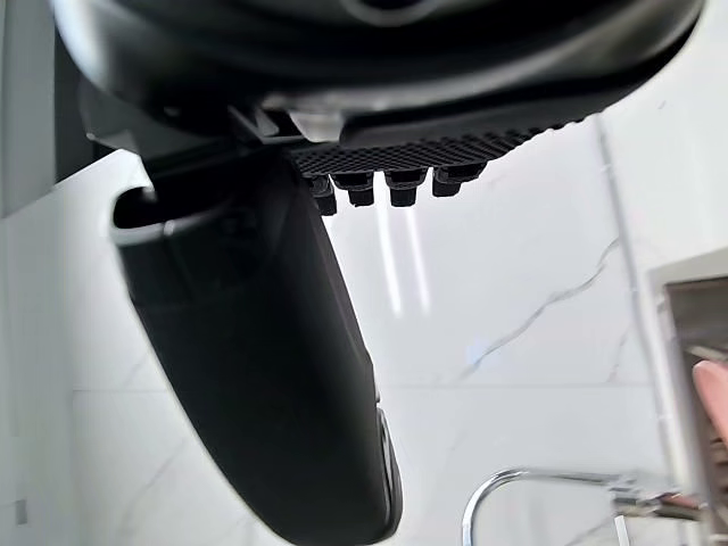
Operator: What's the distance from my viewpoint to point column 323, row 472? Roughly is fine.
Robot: 7 cm
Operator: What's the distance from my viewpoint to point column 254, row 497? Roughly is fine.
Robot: 7 cm
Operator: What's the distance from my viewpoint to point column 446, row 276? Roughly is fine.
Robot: 71 cm
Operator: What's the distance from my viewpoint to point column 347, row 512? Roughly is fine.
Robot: 8 cm
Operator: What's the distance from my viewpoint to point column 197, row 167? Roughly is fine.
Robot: 5 cm
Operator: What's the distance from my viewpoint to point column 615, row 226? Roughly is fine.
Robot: 60 cm
